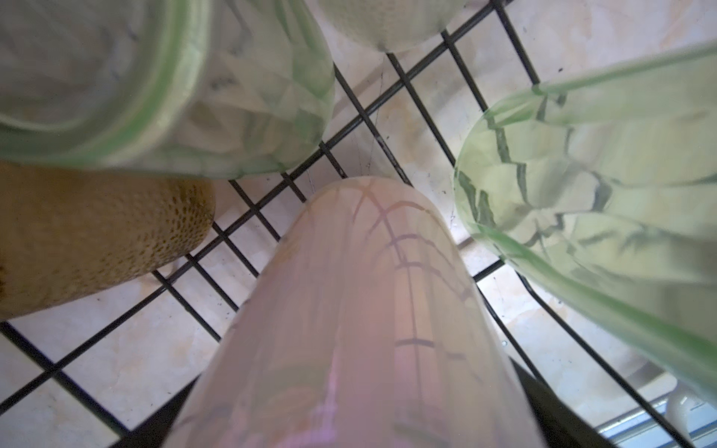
Question: What advance is still needed to bring the fingertips level with the amber tumbler at pixel [97, 232]? Give it in inches.
Answer: 0.6 in

Question: Based on this wrist cam shot, is the amber tumbler at pixel [97, 232] left of where the TCP is now? True or false?
Answer: true

Question: From the hand camera, give the amber tumbler at pixel [97, 232]'s vertical offset from the gripper centerline. Give it in inches.
Answer: 1.8 in up

